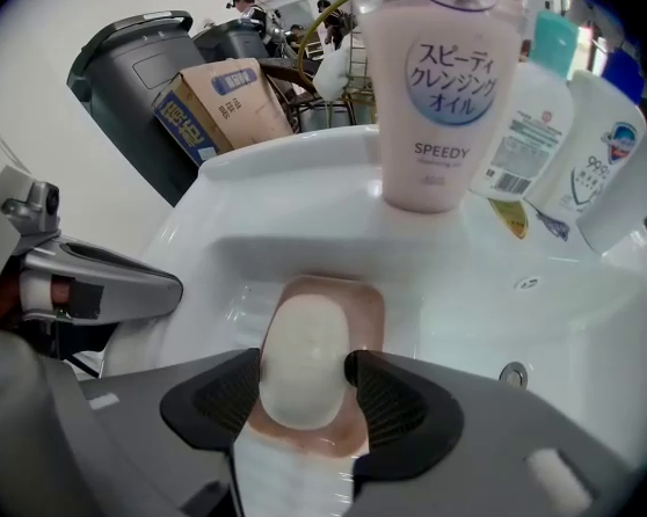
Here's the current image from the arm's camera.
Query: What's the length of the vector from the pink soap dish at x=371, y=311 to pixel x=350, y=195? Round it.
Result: 3 in
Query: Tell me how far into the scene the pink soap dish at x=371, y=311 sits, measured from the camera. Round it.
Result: 5 in
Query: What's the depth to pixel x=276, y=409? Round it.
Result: 3 in
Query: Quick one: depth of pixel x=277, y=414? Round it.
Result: 3 in
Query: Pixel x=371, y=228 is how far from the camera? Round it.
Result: 5 in
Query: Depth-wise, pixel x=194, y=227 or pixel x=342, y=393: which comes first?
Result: pixel x=342, y=393
